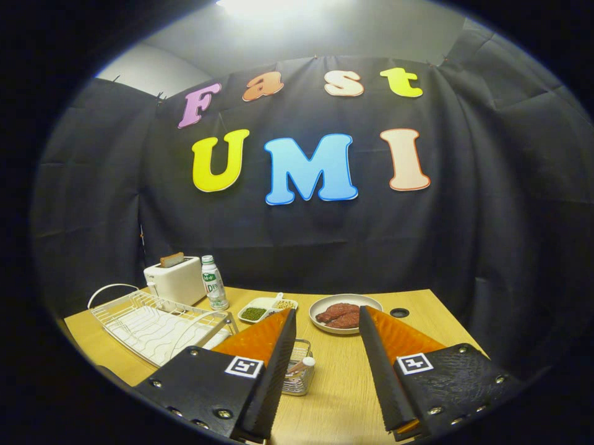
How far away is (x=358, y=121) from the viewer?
27.40 inches

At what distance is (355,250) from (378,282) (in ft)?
0.563

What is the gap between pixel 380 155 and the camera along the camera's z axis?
682 millimetres

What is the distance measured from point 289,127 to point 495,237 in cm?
93.5

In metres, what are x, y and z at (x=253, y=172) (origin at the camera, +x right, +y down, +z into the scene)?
(-0.179, -0.228, 0.782)

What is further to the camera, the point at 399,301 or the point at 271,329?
the point at 399,301

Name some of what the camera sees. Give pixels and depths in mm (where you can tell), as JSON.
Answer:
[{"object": "wooden table", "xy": [347, 384]}, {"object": "white toaster", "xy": [176, 280], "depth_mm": 512}, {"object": "bottle", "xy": [213, 283], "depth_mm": 538}, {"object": "white wire dish rack", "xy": [155, 322]}, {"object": "small wire basket", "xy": [301, 371]}]

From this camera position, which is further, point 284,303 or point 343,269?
point 343,269

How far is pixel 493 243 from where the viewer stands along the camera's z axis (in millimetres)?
460

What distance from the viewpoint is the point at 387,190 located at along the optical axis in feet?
2.232

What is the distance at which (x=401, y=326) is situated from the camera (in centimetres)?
9.6

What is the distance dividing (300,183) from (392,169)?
353 millimetres

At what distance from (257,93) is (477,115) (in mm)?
998

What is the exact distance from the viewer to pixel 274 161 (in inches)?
30.09

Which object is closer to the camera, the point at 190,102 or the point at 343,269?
the point at 343,269

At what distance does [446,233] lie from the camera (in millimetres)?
617

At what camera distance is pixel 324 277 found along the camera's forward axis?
0.736m

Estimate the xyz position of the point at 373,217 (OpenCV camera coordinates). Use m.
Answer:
(0.274, -0.023, 0.695)
